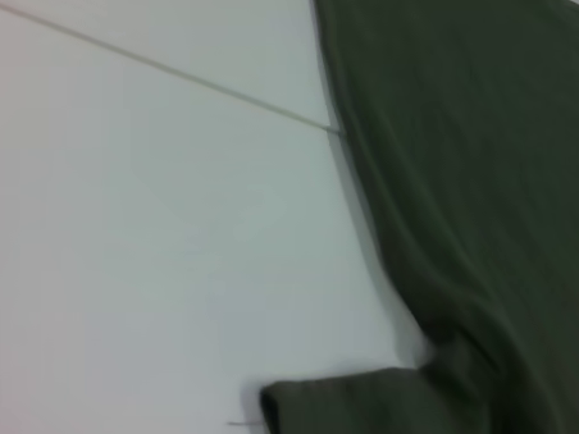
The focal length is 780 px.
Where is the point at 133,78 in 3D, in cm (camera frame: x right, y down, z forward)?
(-6.1, -5.4, 30.4)

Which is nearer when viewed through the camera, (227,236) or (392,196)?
(227,236)

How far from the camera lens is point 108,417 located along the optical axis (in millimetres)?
205

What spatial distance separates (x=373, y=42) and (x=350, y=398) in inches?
9.02

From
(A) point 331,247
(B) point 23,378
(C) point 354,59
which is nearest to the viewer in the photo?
(B) point 23,378

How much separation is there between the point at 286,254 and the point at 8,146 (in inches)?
4.03

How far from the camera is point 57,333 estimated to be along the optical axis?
0.214 metres

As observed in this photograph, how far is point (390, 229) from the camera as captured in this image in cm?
32.2

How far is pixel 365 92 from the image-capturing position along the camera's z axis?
382 millimetres

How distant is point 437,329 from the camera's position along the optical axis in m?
0.294

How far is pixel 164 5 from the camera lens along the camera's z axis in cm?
34.7

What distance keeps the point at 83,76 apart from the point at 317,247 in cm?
10.9

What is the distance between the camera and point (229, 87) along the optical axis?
33.3 cm

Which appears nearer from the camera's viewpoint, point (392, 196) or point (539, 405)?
point (539, 405)

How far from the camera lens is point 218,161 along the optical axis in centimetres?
29.8

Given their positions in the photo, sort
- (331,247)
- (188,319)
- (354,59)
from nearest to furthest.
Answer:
(188,319) → (331,247) → (354,59)

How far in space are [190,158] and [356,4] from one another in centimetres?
19.4

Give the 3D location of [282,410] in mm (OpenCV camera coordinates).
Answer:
(-2, 58, 233)

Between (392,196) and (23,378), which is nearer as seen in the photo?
(23,378)

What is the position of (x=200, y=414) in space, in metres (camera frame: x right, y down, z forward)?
(-0.025, 0.056, 0.220)

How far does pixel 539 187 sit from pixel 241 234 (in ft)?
0.656

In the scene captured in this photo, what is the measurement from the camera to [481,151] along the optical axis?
40.3 cm

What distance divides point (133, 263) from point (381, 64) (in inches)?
8.38
